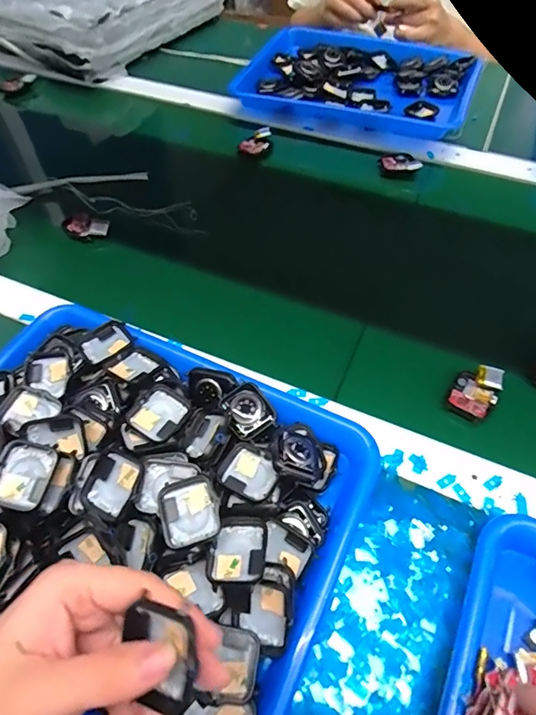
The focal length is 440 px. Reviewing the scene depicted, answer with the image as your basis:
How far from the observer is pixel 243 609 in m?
0.28

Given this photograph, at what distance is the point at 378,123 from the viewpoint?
60.7 centimetres

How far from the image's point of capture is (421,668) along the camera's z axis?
283 mm

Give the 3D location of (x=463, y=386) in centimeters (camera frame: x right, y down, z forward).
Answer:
(17.4, 2.6, 39.3)

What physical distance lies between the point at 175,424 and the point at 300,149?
441mm

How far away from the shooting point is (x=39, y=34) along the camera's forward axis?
72.8 cm

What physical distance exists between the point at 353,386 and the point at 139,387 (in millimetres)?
190

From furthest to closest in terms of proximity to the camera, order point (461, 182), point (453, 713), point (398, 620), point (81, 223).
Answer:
point (461, 182), point (81, 223), point (398, 620), point (453, 713)

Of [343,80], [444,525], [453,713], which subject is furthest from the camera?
[343,80]

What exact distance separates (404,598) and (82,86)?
0.84 meters

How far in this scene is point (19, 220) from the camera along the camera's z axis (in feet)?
1.75

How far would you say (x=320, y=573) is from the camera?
0.964 ft

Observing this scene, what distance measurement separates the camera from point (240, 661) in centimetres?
27.0

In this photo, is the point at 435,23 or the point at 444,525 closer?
the point at 444,525

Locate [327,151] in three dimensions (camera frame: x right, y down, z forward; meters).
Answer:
(0.081, -0.280, 0.601)

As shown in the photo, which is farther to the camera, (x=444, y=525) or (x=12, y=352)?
(x=12, y=352)

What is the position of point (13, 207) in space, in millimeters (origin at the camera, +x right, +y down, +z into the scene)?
(-298, -175, 517)

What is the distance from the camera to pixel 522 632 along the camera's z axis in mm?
286

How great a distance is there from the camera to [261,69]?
0.67 meters

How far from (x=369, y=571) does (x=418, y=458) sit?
0.319 feet

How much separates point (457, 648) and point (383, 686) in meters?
0.05

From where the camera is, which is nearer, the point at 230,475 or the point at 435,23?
the point at 230,475

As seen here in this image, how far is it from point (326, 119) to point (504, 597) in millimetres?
594
